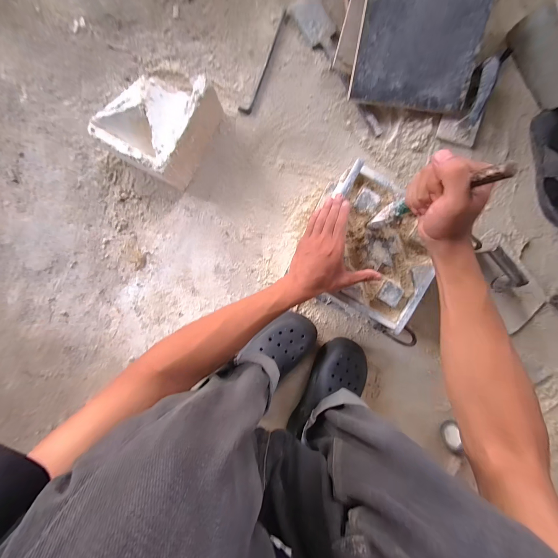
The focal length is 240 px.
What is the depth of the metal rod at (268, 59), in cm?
53.0
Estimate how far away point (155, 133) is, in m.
0.448
